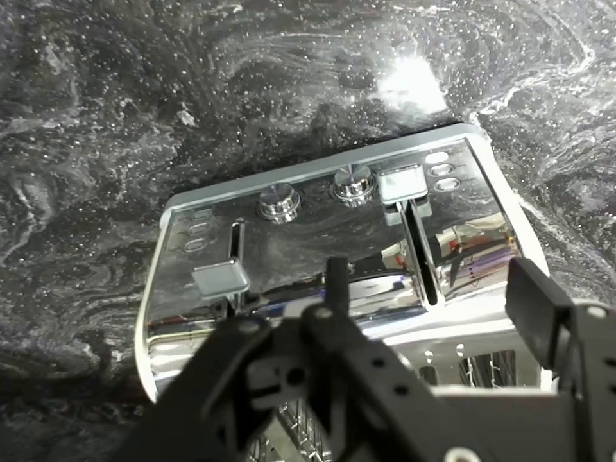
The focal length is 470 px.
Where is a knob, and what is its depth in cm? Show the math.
Pixel: (278, 197)
Edge pixels: (258, 202), (299, 202)
Span in the image = 299 − 258 = 41 px
Physical span ≈ 2.9 cm
Depth = focal length × physical span ÷ span in the image = 470 × 2.9 ÷ 41 = 33.2 cm
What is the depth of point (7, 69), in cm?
32.4
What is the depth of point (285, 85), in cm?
34.6
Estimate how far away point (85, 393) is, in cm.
56.0
